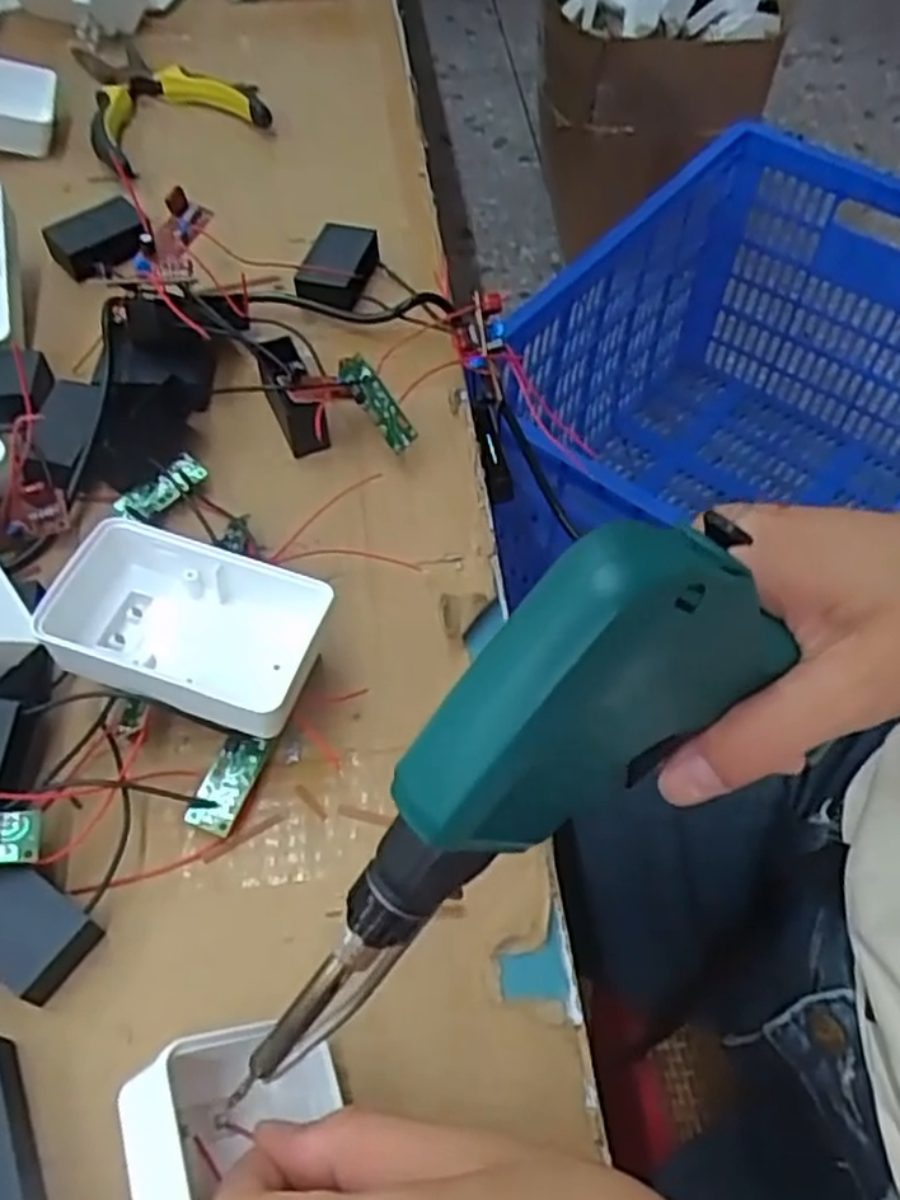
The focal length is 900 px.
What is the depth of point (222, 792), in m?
0.311
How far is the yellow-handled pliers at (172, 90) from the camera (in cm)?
55.4
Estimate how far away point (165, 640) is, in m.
0.309
